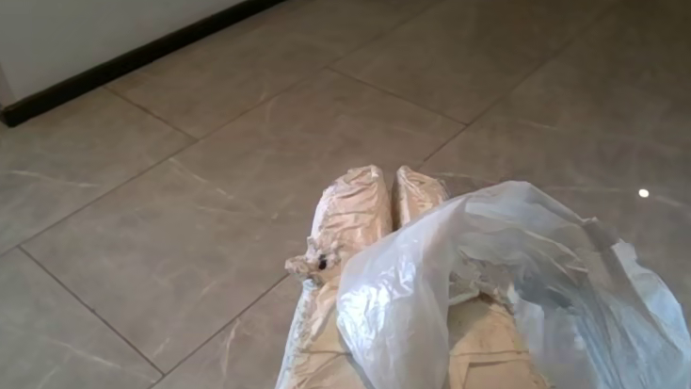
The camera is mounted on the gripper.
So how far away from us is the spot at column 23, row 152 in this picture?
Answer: 128.2cm
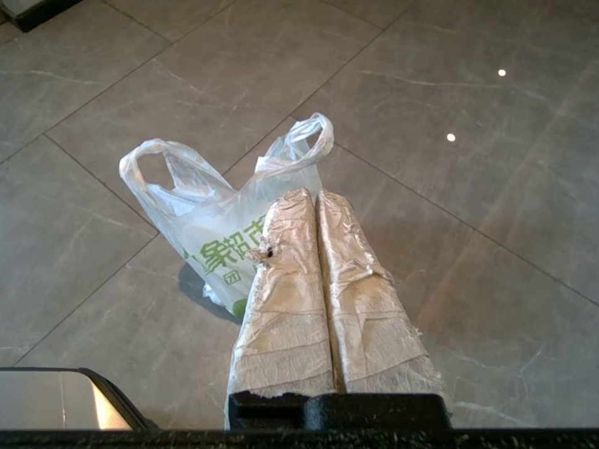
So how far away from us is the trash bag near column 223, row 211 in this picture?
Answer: 60.5cm
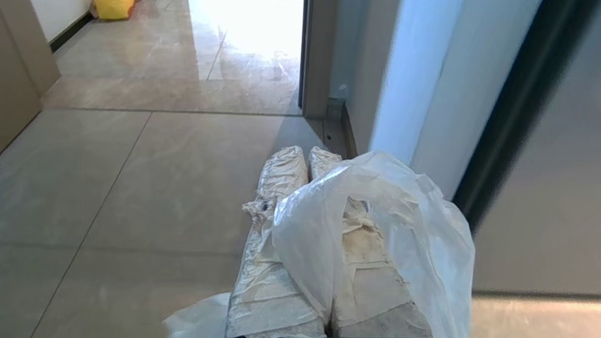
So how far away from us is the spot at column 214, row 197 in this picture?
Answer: 104.0cm
